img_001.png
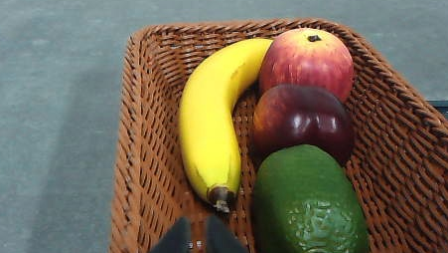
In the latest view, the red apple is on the right.
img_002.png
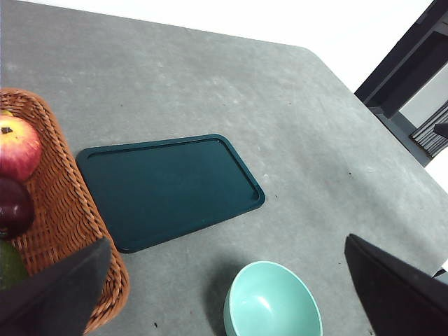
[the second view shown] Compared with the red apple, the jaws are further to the right in the image.
